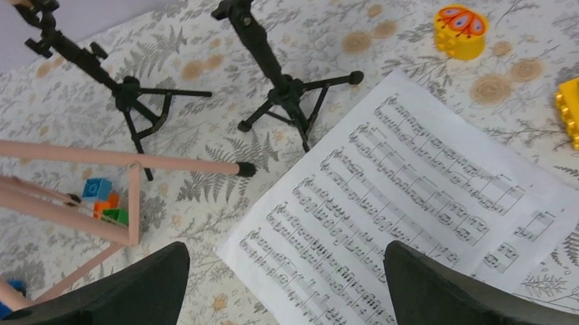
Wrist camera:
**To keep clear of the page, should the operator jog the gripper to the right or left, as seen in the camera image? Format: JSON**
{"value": "left"}

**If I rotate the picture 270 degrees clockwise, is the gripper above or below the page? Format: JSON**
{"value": "below"}

